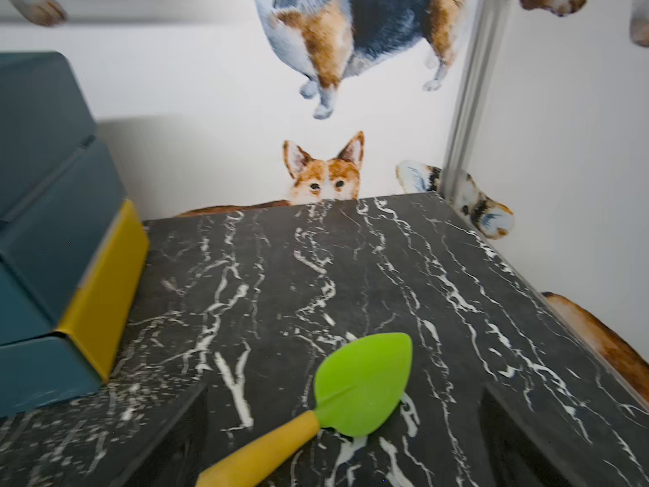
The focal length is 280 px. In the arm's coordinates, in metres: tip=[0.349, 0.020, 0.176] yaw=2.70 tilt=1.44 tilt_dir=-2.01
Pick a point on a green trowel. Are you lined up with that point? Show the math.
Green trowel: at (364, 383)
Going straight down, the gripper lands: below the picture
Error right in the picture ≈ 0.013 m
Error up in the picture ≈ 0.091 m
Picture right, in the arm's axes = (cos(yaw), sin(yaw)) = (cos(2.70), sin(2.70)) = (-0.904, 0.427)
Picture up, in the arm's axes = (-sin(yaw), cos(yaw)) = (-0.427, -0.904)
Move = error right * picture right + error up * picture up = 0.013 * (-0.904, 0.427) + 0.091 * (-0.427, -0.904) = (-0.051, -0.077) m
Target = tip + move = (0.349, 0.020) + (-0.051, -0.077) = (0.298, -0.057) m
Length of the move = sqrt((-0.051)^2 + (-0.077)^2) = 0.092 m
Lined up (within 0.02 m)? 0.092 >= 0.02, so no
